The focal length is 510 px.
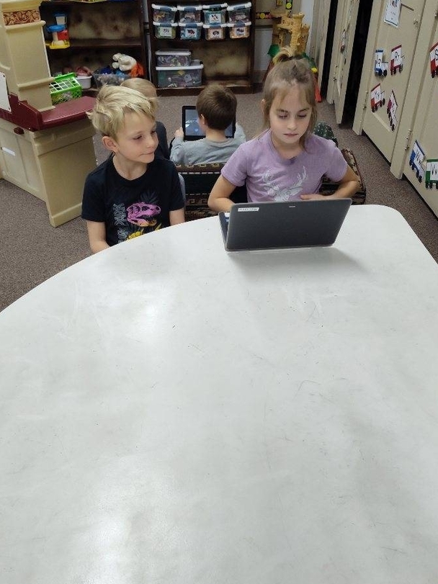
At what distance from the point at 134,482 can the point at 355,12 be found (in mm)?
3648

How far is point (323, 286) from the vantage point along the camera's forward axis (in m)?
1.11

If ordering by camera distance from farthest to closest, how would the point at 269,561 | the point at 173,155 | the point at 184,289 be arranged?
the point at 173,155, the point at 184,289, the point at 269,561

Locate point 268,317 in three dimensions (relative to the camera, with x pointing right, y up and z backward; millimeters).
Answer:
(98, -50, -1016)

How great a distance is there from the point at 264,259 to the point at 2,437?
662 mm

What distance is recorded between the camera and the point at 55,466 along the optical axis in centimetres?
75

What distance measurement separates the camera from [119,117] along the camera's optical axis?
1.40 meters

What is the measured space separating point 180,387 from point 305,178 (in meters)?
0.96

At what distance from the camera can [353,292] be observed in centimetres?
109

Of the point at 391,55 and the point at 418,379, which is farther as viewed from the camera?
the point at 391,55

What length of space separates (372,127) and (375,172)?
49cm

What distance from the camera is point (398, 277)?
3.75 ft

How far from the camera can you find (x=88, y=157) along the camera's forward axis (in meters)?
2.69

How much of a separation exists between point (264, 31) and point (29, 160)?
9.34 feet

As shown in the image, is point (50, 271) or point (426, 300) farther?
point (50, 271)

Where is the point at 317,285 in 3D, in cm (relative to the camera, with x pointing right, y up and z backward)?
(21, 1, -111)

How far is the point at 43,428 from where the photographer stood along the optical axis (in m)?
0.80

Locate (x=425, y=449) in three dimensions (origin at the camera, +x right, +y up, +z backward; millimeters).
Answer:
(312, -238, -786)

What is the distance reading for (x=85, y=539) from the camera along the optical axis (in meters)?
0.67

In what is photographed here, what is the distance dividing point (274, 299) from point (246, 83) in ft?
13.1

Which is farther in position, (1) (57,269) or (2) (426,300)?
(1) (57,269)

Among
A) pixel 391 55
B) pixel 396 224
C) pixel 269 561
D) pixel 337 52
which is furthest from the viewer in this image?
pixel 337 52

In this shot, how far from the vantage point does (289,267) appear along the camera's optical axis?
1158mm
